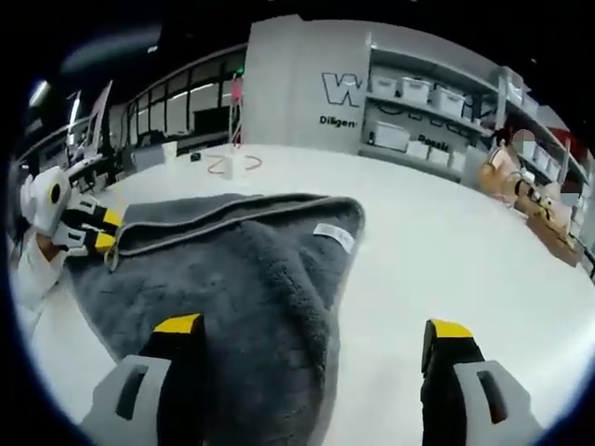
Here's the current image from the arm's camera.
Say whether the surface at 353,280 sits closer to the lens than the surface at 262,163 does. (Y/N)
Y
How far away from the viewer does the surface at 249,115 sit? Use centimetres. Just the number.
229.0
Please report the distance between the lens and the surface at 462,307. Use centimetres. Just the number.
15.6
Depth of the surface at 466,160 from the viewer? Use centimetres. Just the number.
97.0
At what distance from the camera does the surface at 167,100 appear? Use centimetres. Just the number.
290.5
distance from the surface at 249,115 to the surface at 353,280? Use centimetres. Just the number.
279.0
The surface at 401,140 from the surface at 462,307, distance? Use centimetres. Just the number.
212.4
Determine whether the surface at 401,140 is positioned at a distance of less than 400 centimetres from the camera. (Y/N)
Y
